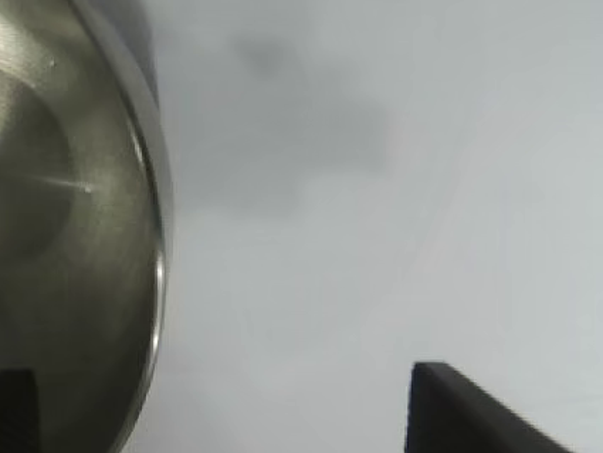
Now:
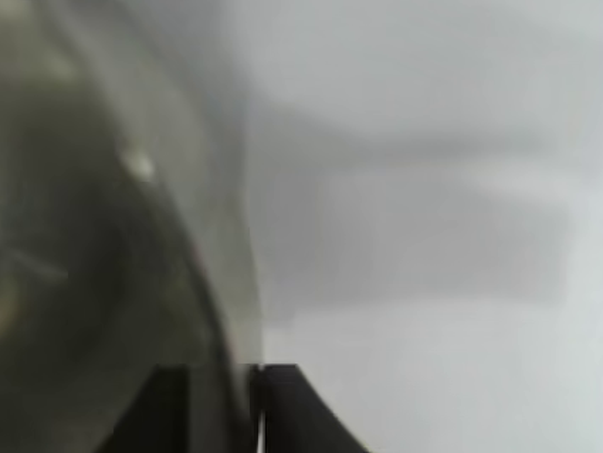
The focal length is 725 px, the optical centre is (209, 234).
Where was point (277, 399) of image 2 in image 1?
on the gripper
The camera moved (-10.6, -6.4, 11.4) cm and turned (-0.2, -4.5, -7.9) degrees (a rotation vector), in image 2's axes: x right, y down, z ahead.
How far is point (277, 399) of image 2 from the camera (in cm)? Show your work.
Match in image 1: it moves with the camera, so can't triangulate
Depth ≈ 10.4 cm
